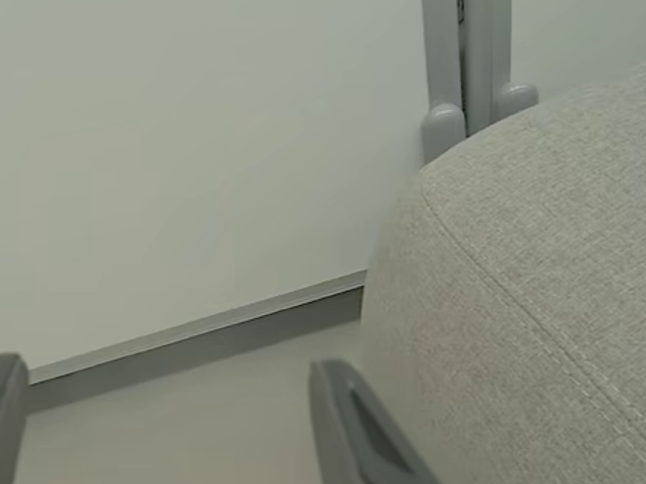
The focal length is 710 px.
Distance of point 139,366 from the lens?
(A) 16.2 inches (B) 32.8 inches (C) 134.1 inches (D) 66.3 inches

B

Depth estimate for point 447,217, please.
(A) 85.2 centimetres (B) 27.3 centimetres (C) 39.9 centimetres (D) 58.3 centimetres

C

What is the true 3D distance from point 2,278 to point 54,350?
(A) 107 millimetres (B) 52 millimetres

A

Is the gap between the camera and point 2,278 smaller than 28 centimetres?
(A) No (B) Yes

A

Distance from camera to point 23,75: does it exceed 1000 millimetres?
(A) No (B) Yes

A

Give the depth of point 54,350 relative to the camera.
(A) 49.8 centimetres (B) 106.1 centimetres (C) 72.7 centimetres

C

